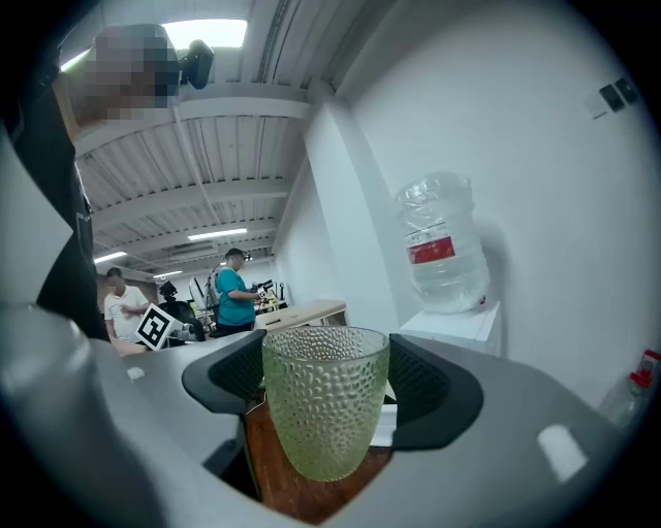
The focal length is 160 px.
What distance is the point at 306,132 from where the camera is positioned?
137.4 cm

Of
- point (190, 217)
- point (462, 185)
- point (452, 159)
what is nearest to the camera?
point (462, 185)

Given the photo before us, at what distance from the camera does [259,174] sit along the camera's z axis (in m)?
2.505

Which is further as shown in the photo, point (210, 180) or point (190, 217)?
point (190, 217)

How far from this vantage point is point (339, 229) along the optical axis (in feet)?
3.829

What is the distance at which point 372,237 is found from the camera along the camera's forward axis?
0.870m

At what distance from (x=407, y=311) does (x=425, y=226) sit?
1.950 feet

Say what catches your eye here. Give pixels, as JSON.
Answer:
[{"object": "glass cup", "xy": [324, 413]}]

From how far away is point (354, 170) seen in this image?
0.885 meters

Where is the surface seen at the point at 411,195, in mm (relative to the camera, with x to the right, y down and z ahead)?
(258, -208, 440)

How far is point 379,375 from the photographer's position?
0.064 m

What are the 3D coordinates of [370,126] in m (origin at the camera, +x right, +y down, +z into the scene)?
(0.310, -1.042, 0.964)

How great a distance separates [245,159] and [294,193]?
39.90 inches

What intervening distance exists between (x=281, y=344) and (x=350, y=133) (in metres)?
1.357

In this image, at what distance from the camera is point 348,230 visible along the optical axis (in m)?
1.064

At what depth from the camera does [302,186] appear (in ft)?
7.950

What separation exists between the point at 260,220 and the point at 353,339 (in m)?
4.886

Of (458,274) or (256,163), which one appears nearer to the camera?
(458,274)
